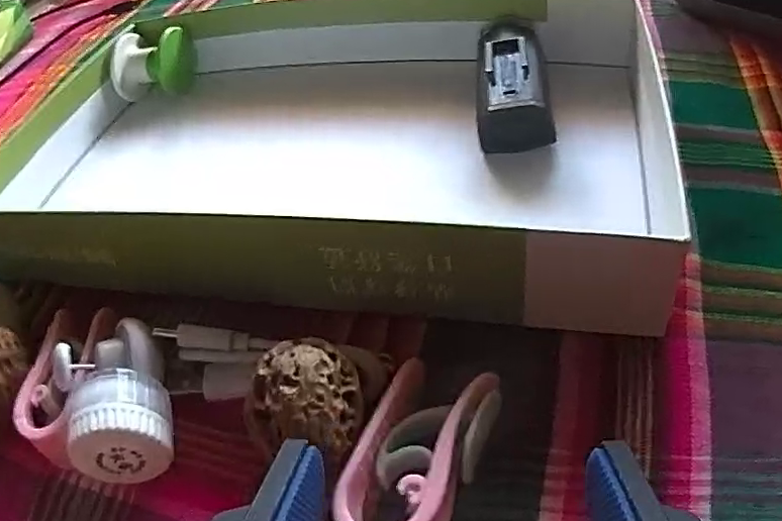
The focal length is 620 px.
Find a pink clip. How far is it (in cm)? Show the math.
Pixel: (389, 457)
Opposite edges: (361, 435), (458, 482)
Apparent size = sqrt((458 - 361)^2 + (482 - 435)^2) = 108 px
Real size ≈ 2.3 cm
Depth = focal length * real size / apparent size = 620 * 2.3 / 108 = 13.2 cm
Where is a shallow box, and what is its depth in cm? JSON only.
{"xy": [321, 170], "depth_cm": 21.5}
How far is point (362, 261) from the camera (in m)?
0.150
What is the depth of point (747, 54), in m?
0.257
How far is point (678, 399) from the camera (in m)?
0.146
